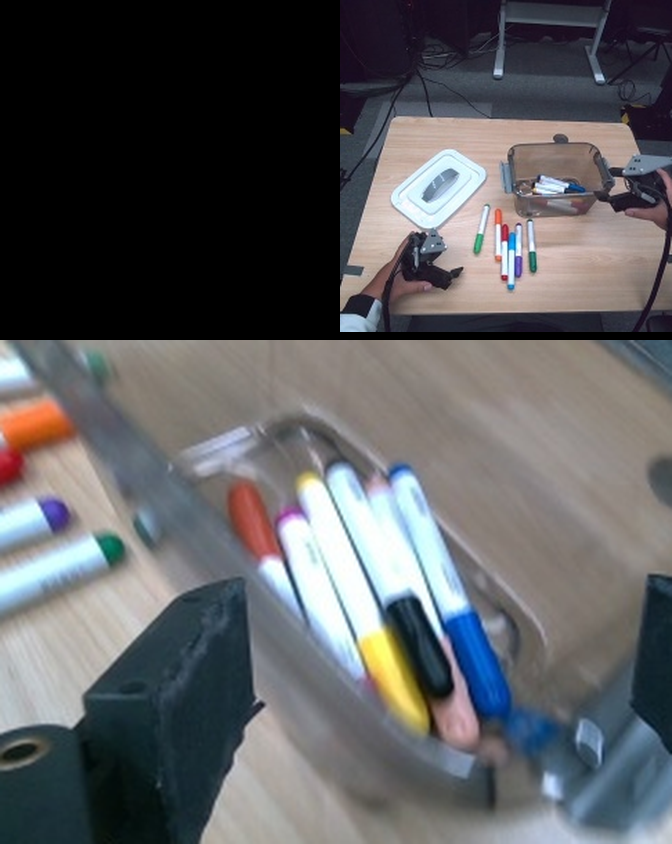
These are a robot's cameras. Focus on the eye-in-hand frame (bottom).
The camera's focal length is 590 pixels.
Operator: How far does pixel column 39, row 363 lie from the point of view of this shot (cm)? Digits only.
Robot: 15.6
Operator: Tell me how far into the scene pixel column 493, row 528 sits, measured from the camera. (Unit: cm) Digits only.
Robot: 29.2
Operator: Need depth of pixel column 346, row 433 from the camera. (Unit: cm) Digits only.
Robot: 32.9
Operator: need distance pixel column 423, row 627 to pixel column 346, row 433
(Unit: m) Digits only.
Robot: 0.136
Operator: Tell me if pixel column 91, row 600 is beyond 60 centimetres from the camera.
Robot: No
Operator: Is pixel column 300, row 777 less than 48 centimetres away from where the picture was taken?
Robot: Yes
